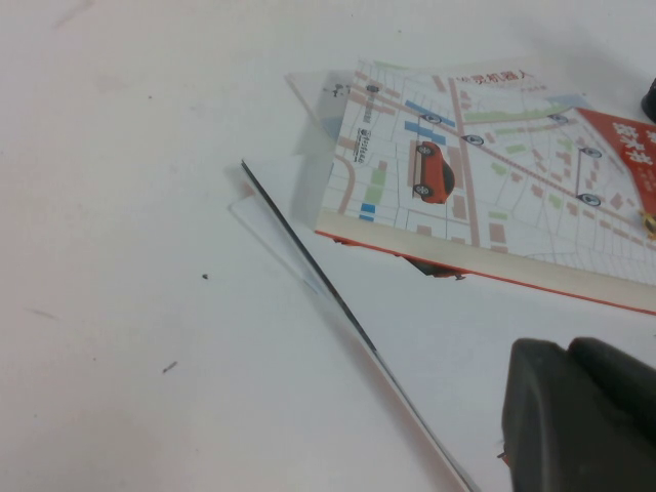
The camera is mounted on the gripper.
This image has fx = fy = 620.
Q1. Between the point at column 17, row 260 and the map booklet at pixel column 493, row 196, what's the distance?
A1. About 255 mm apart.

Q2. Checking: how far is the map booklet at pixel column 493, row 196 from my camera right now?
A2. I'd say 362 mm.

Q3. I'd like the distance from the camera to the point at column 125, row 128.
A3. The point at column 125, row 128 sits about 382 mm away.

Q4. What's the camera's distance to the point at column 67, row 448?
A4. 245 mm.

